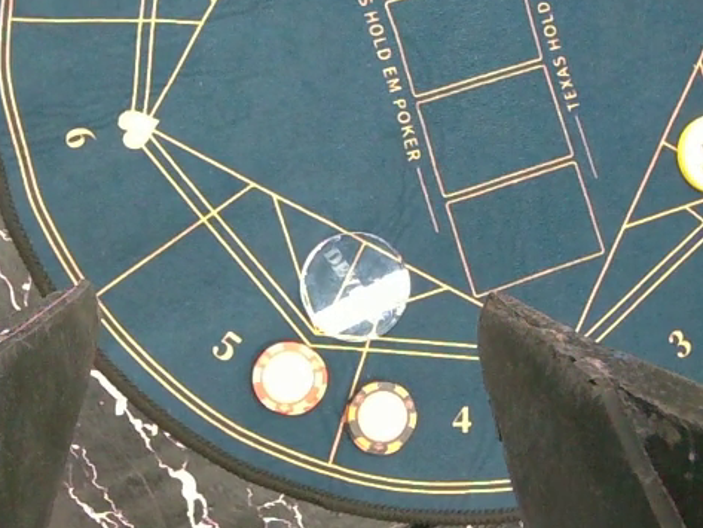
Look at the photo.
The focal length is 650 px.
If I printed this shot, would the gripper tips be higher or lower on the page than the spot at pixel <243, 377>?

higher

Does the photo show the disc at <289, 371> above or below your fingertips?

below

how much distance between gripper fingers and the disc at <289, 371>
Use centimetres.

22.3

